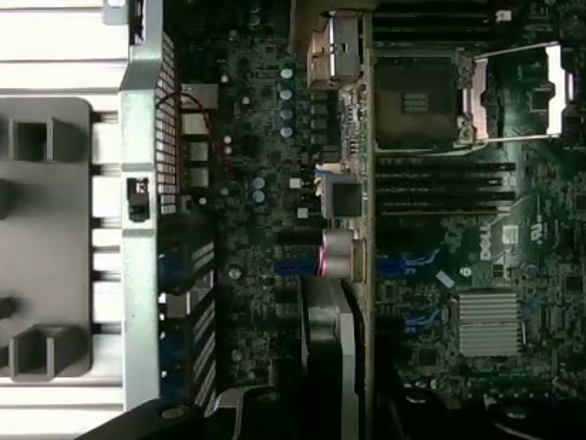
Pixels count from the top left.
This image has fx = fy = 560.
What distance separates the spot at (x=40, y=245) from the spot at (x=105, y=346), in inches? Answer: 3.6 inches
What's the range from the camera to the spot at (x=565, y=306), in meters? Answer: 0.403 meters
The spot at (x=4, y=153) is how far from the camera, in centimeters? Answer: 41.7 centimeters
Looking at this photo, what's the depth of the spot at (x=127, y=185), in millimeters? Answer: 252 millimeters
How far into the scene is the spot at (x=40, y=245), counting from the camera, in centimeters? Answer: 42.0 centimeters
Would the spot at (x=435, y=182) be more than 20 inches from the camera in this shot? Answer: No
